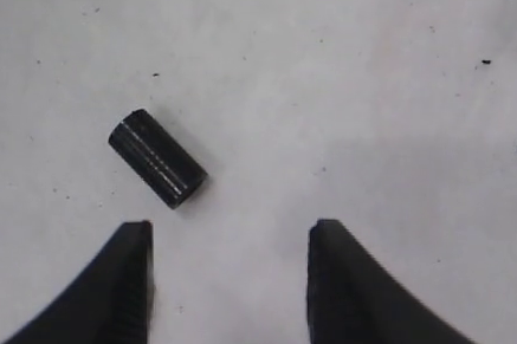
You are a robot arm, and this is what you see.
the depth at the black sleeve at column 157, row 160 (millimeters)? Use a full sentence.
The black sleeve at column 157, row 160 sits 199 millimeters from the camera.

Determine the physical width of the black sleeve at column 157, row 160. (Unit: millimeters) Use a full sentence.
A grasp on the black sleeve at column 157, row 160 requires a jaw opening of about 17 millimeters.

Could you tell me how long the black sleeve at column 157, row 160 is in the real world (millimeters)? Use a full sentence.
A ruler laid along the black sleeve at column 157, row 160 would read about 36 millimeters.

